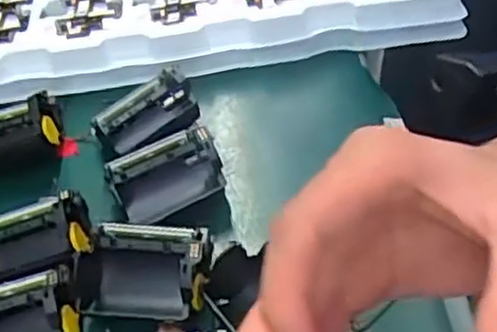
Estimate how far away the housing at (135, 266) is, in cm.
39.7
